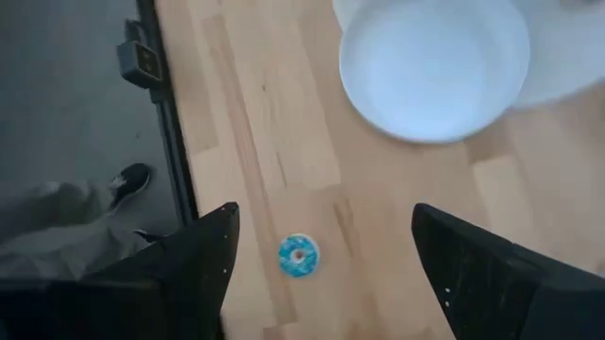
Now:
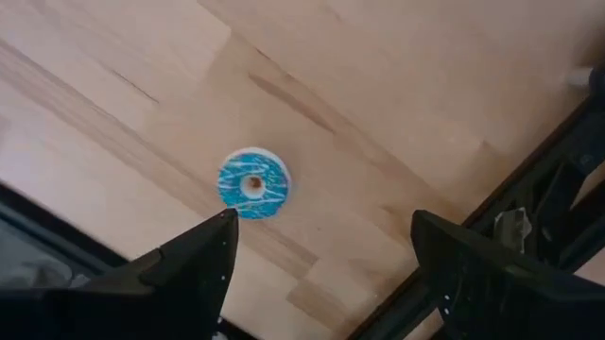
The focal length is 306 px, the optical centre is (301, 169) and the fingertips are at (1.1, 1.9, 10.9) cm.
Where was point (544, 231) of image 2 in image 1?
out of view
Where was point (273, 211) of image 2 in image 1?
[297, 275]
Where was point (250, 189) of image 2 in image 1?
[295, 256]
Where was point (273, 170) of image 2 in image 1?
[313, 256]
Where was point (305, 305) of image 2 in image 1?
out of view
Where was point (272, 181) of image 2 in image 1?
[309, 260]
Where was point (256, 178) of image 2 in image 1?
[302, 253]
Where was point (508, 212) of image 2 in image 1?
out of view
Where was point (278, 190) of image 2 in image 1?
[308, 267]
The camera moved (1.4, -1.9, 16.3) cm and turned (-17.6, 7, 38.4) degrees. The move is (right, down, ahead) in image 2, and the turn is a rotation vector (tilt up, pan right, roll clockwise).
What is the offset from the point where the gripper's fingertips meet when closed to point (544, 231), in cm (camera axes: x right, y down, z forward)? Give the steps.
In image 1: out of view, so can't triangulate
Estimated depth ≈ 19.8 cm
Right of the camera ≈ 15.9 cm
Down from the camera ≈ 4.1 cm
From the fingertips = (right, down, depth) - fingertips = (15.9, 4.1, 19.8) - (1.1, 1.9, 10.9) = (14.8, 2.2, 8.9) cm
Is that point where the fingertips would close? no
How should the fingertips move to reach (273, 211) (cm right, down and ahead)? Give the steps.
In image 1: (297, 275)
Lens distortion: small
Corrected for the turn = (297, 275) rotated by (17.6, -7, -38.4) degrees = (297, 176)
Shift in y = 176 - 211 = -35 px
Pixels from centre = 176 - 169 = 7 px
Depth = (focal length * move down - pixels from centre * move ahead) / shift = (306 * (-1.9) - 7 * 16.3) / (-35) = (-581.4 - 114.1) / (-35) = -695.5 / (-35) = 19.9 cm
Right of the camera = (x - centre x) * depth / focal length = (273 - 301) * 19.9 / 306 = -1.8 cm
Down from the camera = (y - centre y) * depth / focal length = (211 - 169) * 19.9 / 306 = 2.7 cm
From the fingertips = (right, down, depth) - fingertips = (-1.8, 2.7, 19.9) - (1.1, 1.9, 10.9) = (-2.9, 0.8, 9.0) cm
Is that point where the fingertips would close? no
